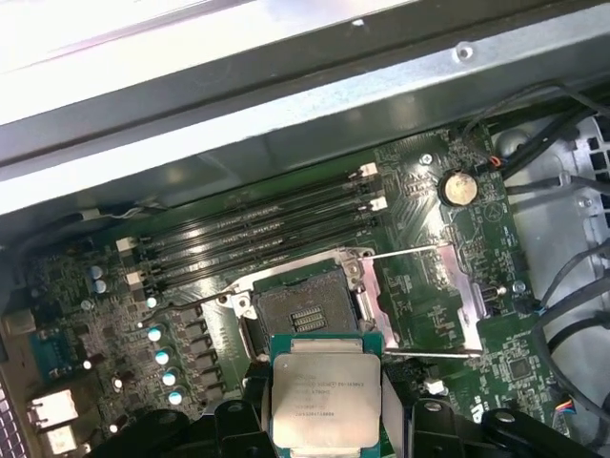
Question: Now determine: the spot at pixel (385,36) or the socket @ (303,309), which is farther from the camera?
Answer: The socket @ (303,309)

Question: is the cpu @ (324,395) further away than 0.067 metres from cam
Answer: Yes

